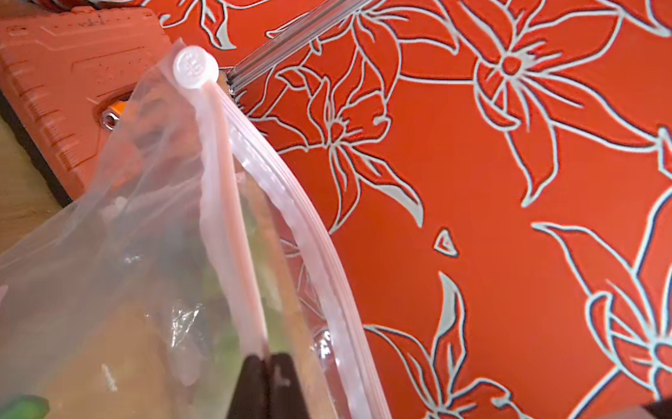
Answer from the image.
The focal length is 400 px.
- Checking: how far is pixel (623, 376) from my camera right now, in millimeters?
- It's 643 millimeters away.
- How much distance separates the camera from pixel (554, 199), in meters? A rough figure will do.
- Close to 0.65 meters.
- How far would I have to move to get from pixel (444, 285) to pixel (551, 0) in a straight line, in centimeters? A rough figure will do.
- Around 44 centimeters, point to point.
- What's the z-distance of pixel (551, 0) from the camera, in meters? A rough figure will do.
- 0.63 meters from the camera.
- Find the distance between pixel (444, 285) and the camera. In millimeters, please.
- Close to 720 millimeters.
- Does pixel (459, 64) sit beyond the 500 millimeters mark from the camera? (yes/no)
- yes
